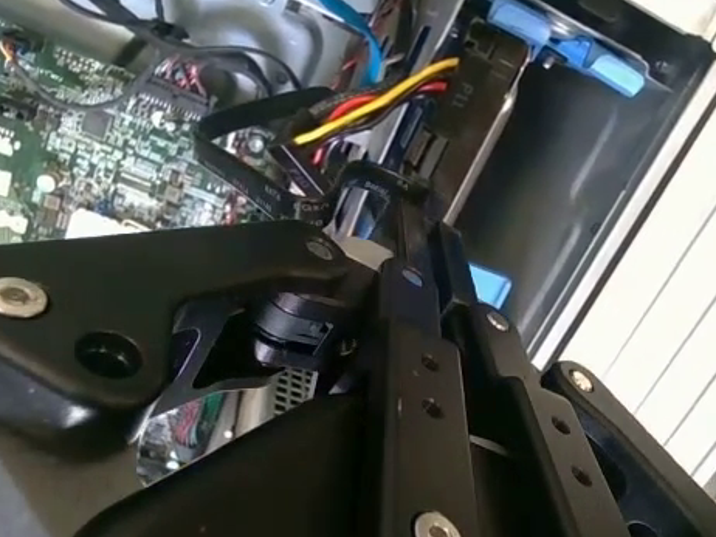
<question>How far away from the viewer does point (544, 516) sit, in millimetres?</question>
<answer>Approximately 74 mm.</answer>
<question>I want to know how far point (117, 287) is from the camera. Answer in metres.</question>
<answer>About 0.081 m from the camera.</answer>
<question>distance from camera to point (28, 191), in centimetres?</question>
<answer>Roughly 31.1 cm.</answer>
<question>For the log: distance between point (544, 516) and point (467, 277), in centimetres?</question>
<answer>6.5 cm or so.</answer>
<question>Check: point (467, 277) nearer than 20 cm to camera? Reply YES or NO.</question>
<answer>YES</answer>
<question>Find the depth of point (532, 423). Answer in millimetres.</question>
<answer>It's 86 mm away.</answer>
